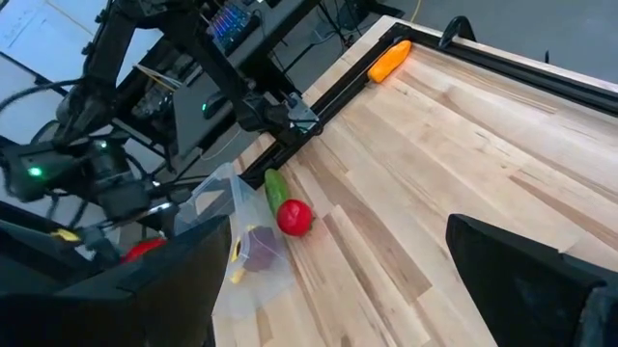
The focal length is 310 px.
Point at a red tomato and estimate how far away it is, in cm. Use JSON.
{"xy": [294, 216], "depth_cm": 58.6}
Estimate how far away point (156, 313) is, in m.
0.065
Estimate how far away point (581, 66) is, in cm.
137.1
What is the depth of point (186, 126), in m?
1.148
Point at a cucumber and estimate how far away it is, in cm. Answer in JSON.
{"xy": [277, 192], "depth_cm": 67.9}
